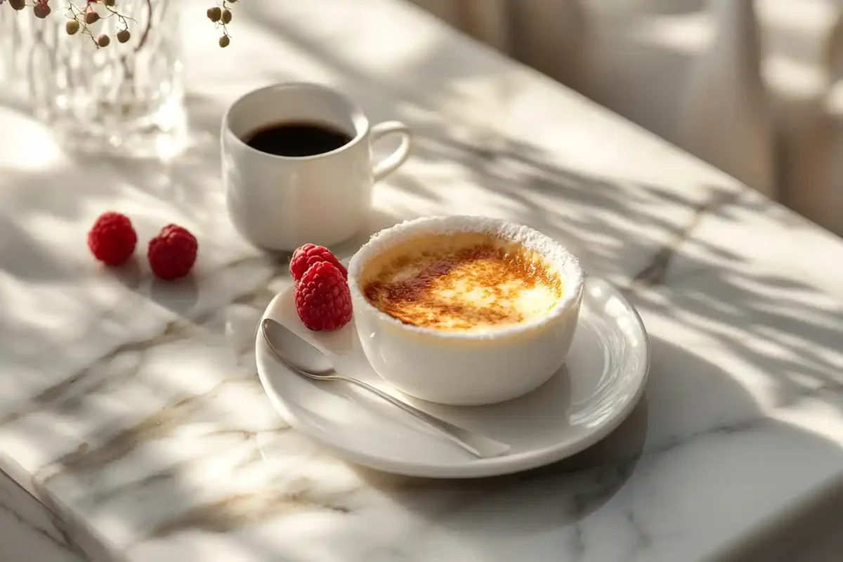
Of the white ramekin at (x=468, y=352) and the white coffee mug at (x=303, y=180), the one in front from the camera's view is the white ramekin.
As the crow flies, the silver spoon at (x=433, y=421) to the white saucer at (x=509, y=422) is 31 mm.
The actual distance between the dessert in white bowl at (x=464, y=307) and the white ramekin at (x=468, y=352) is close to 42 mm.
The estimated depth of the caramelized sugar crust at (x=462, y=282) from the camera is 729 mm.
Seen from the camera, the white saucer at (x=509, y=422) lies at a depth of 694 mm.
